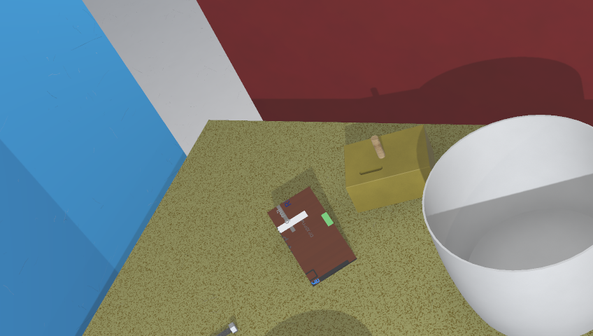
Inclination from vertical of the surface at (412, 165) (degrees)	90
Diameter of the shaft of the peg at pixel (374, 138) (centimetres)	0.7
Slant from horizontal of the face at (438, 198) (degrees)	89
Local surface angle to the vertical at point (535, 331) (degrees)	9
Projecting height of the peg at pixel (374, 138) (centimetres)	2.6
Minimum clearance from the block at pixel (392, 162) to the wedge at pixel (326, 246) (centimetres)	2.8
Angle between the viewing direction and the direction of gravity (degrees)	48
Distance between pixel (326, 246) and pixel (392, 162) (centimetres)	10.6
